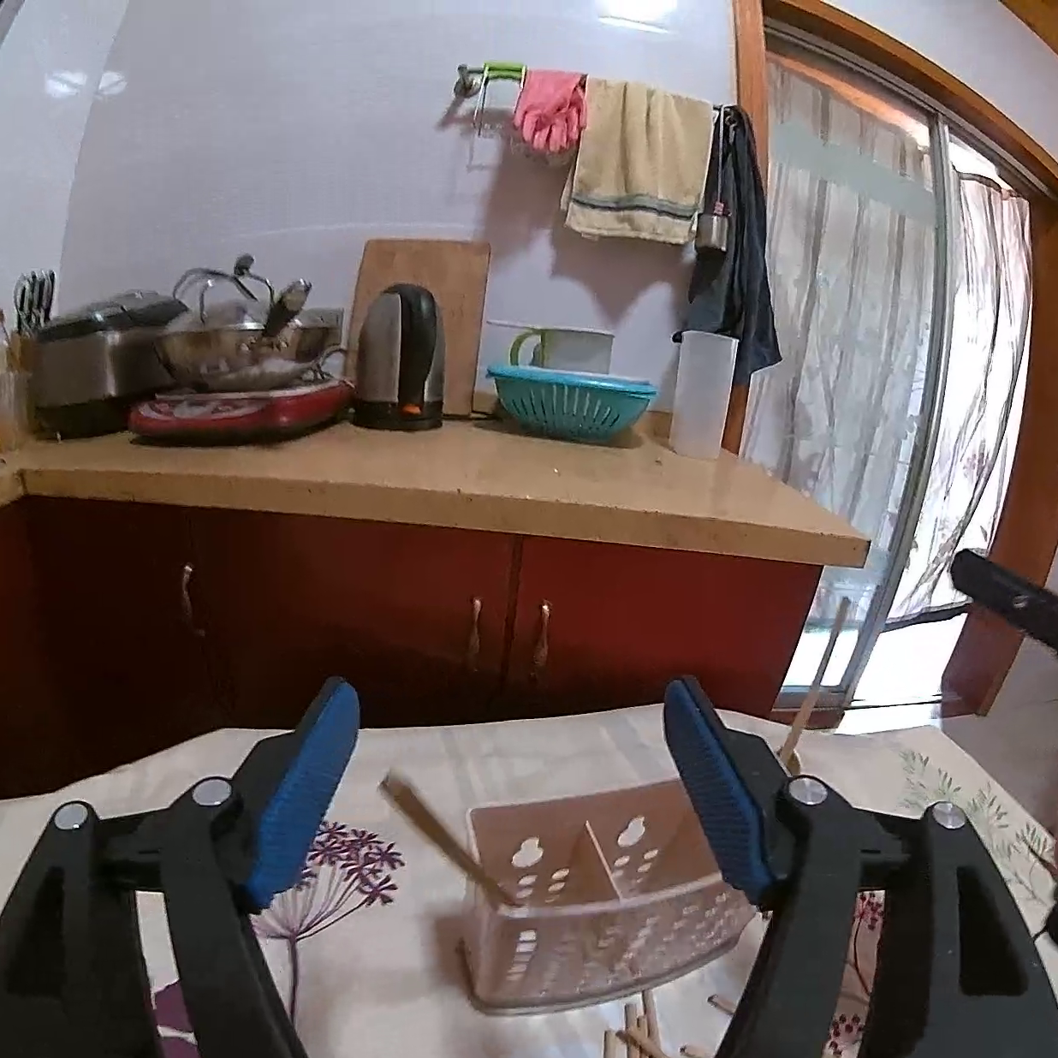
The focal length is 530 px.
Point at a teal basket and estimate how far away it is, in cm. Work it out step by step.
Location: (557, 403)
Edges: (497, 395), (641, 414)
Apparent size = √((641 − 497)² + (414 − 395)²) = 145 px
Actual size ≈ 22.6 cm
Depth = focal length × actual size / apparent size = 530 × 22.6 / 145 = 82.6 cm
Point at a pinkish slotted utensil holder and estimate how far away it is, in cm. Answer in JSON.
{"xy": [629, 906], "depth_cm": 17.0}
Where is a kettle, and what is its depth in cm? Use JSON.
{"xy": [401, 357], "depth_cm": 72.5}
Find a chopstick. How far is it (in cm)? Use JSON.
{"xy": [401, 793], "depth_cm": 11.1}
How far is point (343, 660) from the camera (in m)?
0.589
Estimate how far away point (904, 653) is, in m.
1.512
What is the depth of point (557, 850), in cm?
22.8
